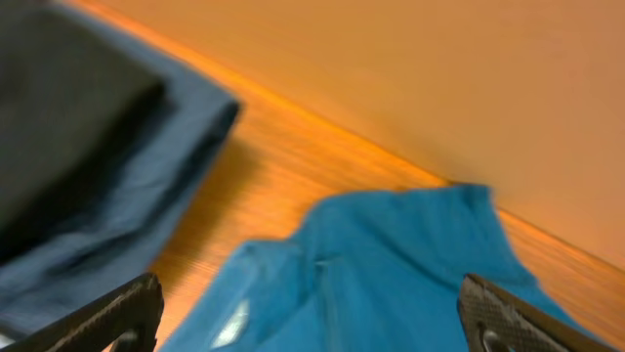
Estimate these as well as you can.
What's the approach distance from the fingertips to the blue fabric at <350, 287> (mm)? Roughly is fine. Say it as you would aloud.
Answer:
one hundred eighty-nine millimetres
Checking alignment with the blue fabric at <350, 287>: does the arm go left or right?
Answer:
right
